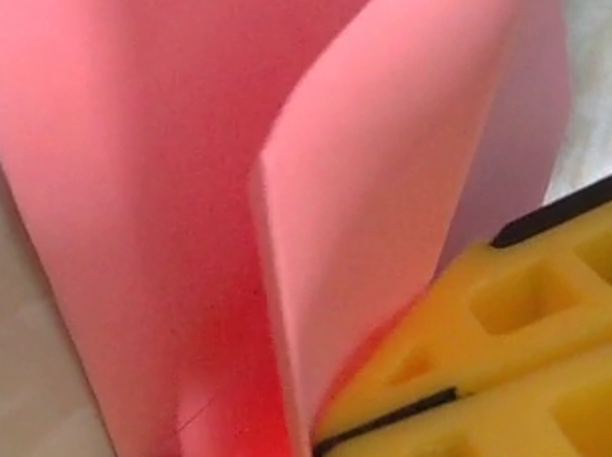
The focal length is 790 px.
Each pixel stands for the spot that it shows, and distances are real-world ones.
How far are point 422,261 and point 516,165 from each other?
0.156 ft

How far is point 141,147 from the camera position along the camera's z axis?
7.6cm

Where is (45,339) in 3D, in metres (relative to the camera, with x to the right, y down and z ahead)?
(-0.026, 0.011, 0.076)

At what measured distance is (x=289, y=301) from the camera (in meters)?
0.076

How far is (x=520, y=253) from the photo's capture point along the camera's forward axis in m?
0.099

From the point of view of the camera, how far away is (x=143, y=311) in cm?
8.2

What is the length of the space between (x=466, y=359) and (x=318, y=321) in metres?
0.016

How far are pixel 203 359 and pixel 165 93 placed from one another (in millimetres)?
31

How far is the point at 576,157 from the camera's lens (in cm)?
16.5

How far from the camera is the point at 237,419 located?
0.096 meters

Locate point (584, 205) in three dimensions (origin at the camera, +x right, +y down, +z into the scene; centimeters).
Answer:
(3.3, -0.3, 10.2)

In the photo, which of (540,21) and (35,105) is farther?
(540,21)

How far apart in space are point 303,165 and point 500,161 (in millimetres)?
67

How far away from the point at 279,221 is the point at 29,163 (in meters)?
0.023

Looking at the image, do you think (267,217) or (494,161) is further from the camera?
(494,161)

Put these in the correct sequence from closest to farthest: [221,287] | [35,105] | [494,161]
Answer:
[35,105], [221,287], [494,161]

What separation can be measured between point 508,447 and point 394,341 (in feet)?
0.078

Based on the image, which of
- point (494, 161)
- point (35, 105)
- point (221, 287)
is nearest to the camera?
point (35, 105)

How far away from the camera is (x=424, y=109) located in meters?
0.088

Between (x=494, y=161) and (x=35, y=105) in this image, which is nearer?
(x=35, y=105)

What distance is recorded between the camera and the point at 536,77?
14.1cm

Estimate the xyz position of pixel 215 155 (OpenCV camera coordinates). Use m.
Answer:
(-0.009, -0.008, 0.082)

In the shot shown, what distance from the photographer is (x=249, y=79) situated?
8.3 cm
